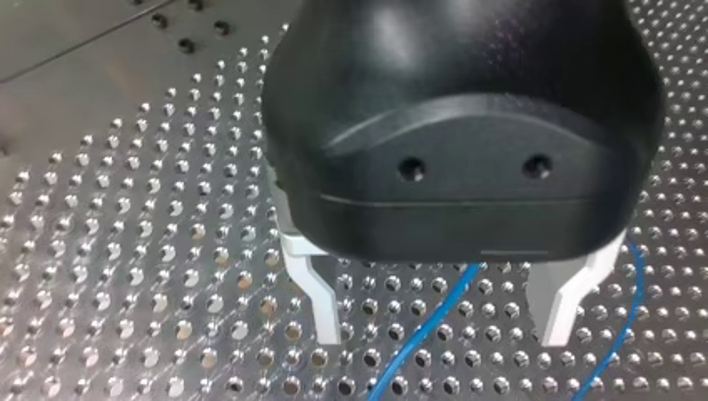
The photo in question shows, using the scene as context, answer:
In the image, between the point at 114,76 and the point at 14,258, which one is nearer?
the point at 14,258

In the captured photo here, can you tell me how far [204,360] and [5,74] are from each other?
0.196 meters

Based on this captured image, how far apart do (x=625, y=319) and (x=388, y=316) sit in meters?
0.156

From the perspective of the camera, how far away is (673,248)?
0.347 metres

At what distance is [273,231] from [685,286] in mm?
274

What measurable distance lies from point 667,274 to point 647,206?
4.8 centimetres

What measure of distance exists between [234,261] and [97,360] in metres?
0.080

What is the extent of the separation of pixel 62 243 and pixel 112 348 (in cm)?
6.1

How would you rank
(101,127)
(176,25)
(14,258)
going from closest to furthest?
(14,258) → (101,127) → (176,25)

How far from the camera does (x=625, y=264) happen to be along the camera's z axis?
33.5 cm

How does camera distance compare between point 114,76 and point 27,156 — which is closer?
point 27,156

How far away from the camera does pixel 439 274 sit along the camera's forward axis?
0.302 m

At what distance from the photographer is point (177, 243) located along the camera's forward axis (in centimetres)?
27.5

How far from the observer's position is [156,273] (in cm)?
26.7

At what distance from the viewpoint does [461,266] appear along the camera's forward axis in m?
0.309

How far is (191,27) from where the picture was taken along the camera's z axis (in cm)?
32.0

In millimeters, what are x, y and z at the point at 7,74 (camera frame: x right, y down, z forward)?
(-198, -80, 285)

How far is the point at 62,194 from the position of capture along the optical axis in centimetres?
27.0

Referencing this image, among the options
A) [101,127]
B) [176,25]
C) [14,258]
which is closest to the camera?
[14,258]

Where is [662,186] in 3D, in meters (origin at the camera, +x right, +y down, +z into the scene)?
(0.214, -0.021, 0.361)

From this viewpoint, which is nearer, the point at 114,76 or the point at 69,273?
the point at 69,273

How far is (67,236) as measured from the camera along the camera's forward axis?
10.38 inches

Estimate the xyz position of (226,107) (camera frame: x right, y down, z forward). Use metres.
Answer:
(-0.081, -0.066, 0.307)
